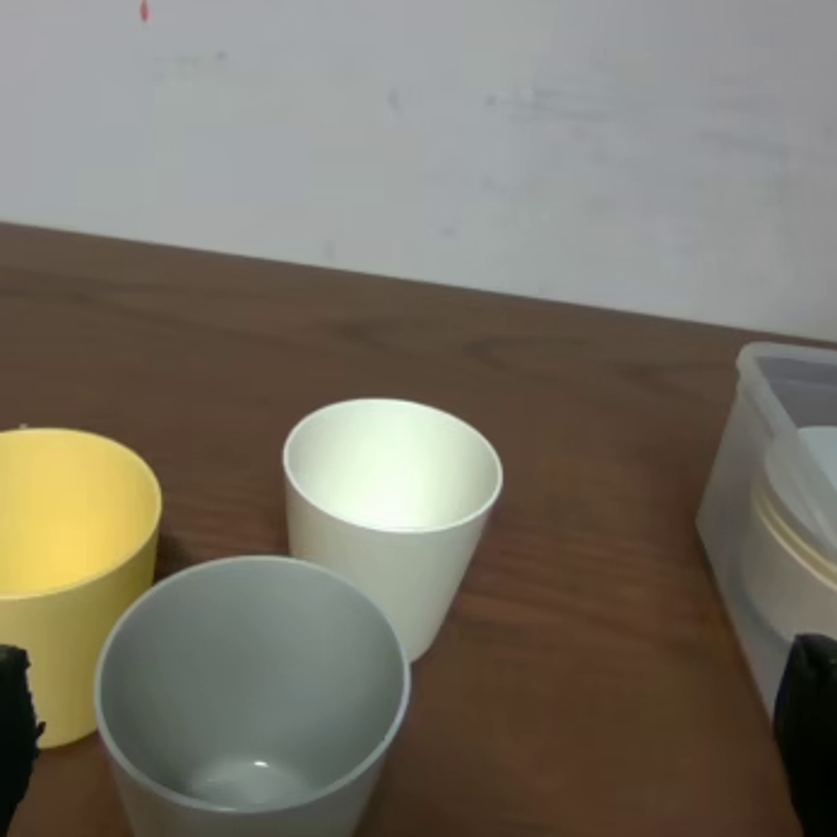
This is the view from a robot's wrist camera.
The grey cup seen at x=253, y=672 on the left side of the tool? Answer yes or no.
yes
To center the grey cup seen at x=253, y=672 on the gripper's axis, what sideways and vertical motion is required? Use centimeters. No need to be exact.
4 left; 11 down
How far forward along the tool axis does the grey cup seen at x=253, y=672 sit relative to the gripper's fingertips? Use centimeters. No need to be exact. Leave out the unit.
11
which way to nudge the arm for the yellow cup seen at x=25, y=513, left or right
left
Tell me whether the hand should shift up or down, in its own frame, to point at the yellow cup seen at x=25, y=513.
down
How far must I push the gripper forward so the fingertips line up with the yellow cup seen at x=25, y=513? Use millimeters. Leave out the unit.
154
